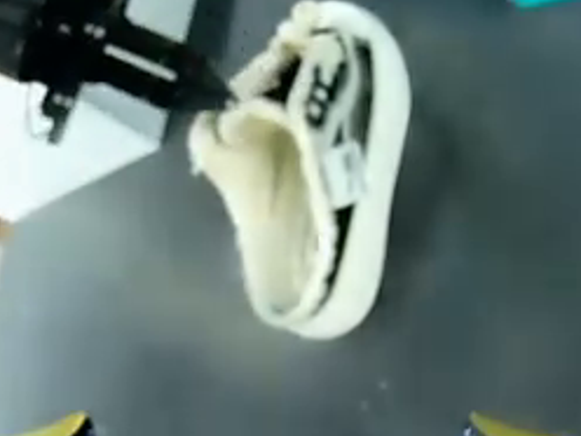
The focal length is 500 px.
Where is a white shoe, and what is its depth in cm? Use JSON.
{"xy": [319, 71], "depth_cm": 29.8}
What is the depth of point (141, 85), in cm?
28.5
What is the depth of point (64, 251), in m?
0.587
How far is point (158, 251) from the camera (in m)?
0.465
